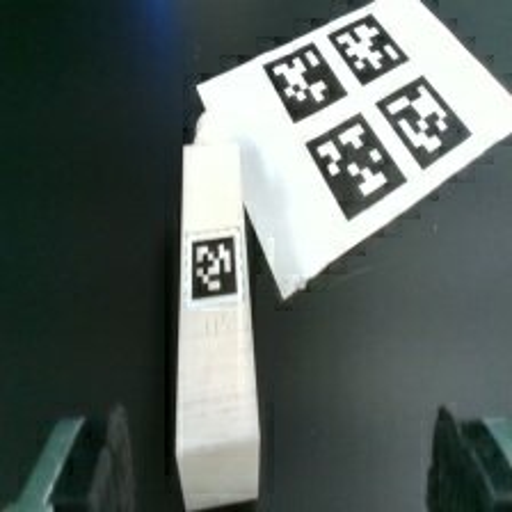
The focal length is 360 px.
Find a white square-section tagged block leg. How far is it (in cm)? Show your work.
Position in the image: (218, 426)
Endpoints: (181, 326), (250, 326)
Apparent size = 250 - 181 = 69 px
Real size ~ 2.8 cm
Depth = focal length * real size / apparent size = 360 * 2.8 / 69 = 14.6 cm
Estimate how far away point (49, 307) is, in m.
0.19
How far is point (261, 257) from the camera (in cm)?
20.7
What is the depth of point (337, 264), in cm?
20.5
